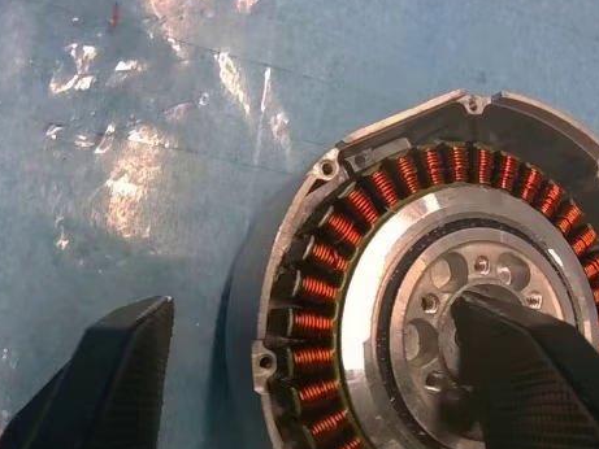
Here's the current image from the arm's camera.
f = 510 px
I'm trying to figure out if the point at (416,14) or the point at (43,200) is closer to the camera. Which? point at (43,200)
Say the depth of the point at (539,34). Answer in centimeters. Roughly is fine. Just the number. 17
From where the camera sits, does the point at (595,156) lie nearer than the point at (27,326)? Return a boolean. false
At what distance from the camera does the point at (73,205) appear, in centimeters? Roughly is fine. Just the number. 11
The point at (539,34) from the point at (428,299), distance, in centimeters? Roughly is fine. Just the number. 11
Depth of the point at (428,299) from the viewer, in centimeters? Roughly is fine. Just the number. 10
